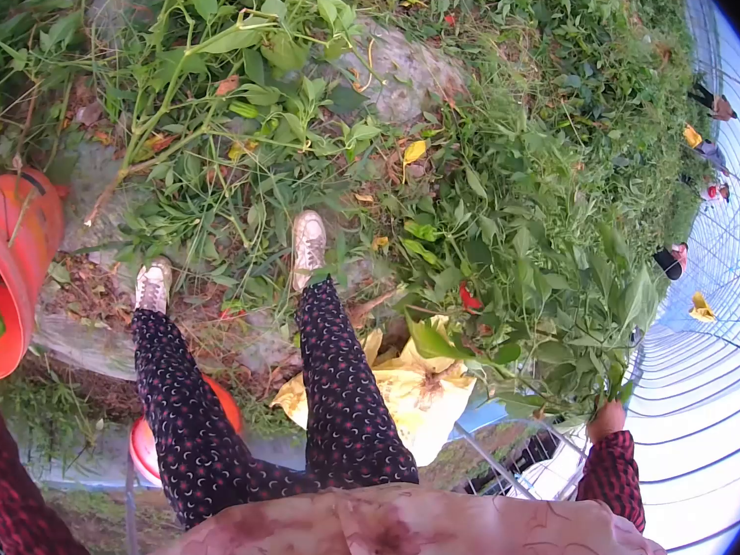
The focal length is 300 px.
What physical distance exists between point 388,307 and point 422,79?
72.2cm

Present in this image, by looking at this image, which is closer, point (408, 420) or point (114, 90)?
point (114, 90)

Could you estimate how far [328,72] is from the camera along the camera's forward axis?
549 mm

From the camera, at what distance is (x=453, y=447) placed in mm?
4168

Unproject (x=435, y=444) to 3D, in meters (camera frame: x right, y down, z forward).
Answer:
(0.319, 0.768, 1.236)

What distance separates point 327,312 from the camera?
668 mm

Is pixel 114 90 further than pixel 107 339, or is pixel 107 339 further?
pixel 107 339

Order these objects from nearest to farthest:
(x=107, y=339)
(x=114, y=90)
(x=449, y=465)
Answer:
(x=114, y=90)
(x=107, y=339)
(x=449, y=465)

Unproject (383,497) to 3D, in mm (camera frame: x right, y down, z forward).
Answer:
(16, 184, 206)

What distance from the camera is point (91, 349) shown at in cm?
55.6

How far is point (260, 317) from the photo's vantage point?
2.735 feet

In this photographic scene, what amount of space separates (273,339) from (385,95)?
769 millimetres

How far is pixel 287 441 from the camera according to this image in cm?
112.1

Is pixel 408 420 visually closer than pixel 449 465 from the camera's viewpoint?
Yes

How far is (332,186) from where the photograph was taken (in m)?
0.71

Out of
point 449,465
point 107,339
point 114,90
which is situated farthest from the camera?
point 449,465

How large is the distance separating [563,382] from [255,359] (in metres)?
0.88

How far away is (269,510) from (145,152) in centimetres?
65.0

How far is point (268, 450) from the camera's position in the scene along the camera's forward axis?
3.532 ft

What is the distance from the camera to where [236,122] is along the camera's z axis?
0.54 metres

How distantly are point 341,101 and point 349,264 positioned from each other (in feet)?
1.50

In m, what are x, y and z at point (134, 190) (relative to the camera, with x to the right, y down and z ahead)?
(-0.498, -0.191, 0.485)

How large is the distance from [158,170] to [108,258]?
25.7 cm
